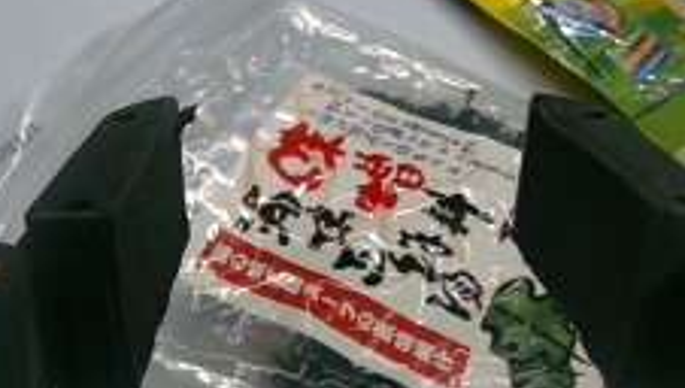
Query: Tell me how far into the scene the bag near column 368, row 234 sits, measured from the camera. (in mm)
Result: 201 millimeters
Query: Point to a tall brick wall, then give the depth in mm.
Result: not in the image
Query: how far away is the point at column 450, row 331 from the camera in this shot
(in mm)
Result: 186 millimeters
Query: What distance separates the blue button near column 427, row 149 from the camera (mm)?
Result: not in this picture
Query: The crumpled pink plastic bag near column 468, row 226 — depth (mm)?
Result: no crumpled pink plastic bag in this image
